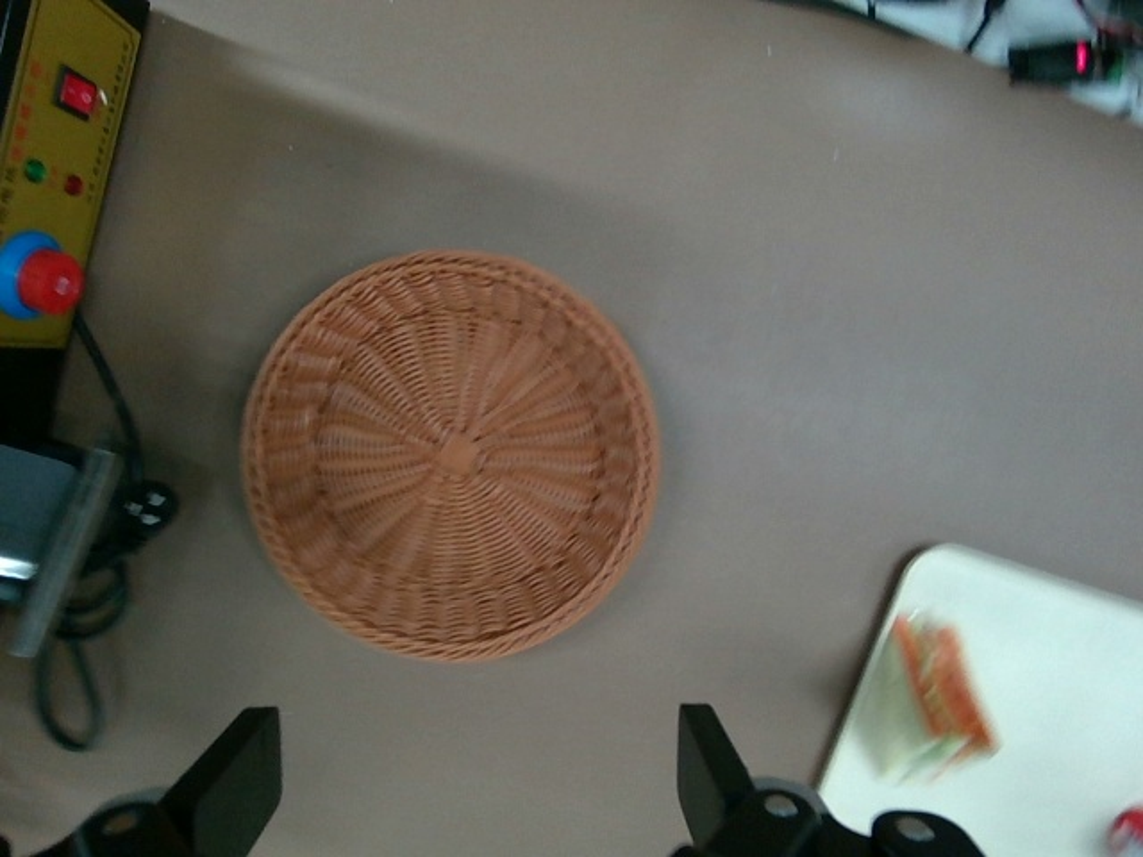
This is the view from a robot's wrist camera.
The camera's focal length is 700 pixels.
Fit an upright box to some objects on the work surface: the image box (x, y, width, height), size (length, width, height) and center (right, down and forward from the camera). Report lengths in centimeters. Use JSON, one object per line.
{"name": "brown wicker basket", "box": [243, 252, 416, 409], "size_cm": [28.2, 28.2, 5.5], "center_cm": [-8.4, 2.2, 51.3]}

